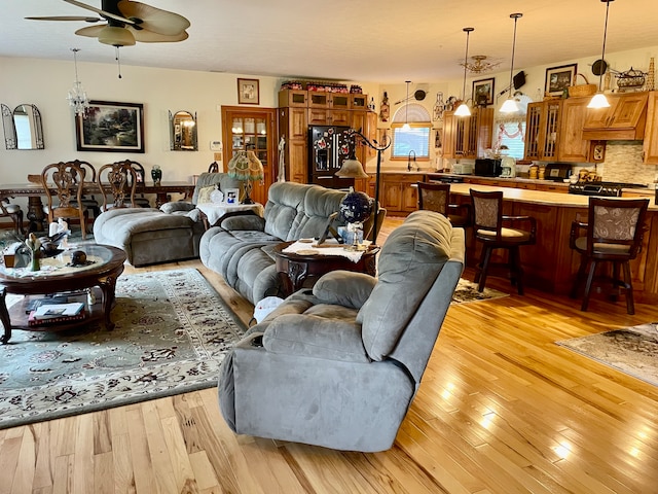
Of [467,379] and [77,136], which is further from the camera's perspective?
[77,136]

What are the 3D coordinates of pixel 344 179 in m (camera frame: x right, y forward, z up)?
(0.29, 9.23, 1.24)

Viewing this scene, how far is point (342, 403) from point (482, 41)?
206 inches

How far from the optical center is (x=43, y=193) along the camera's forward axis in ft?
22.1

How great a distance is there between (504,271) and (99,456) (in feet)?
12.4

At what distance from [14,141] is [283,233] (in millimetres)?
5301

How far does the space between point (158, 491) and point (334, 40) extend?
5.26 metres

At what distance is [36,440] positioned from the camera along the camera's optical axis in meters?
2.25

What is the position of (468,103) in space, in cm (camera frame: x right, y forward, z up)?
(253, 910, 260)

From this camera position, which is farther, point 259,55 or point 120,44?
point 259,55

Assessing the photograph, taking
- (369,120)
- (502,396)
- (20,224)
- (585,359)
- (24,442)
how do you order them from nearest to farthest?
(24,442) < (502,396) < (585,359) < (20,224) < (369,120)

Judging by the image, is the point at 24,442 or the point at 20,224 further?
the point at 20,224

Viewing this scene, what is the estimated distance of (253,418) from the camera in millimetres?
2156

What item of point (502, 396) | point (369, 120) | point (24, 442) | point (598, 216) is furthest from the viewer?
point (369, 120)

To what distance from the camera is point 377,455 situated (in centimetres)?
218

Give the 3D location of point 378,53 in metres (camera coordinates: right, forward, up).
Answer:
(0.66, 6.63, 2.56)

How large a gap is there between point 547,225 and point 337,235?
87.6 inches

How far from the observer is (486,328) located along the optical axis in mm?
3723

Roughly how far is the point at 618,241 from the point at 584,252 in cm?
26

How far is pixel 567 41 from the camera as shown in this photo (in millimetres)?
5973

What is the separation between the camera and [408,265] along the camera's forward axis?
6.23 feet

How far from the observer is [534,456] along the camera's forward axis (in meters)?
2.18

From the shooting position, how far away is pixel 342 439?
6.93ft
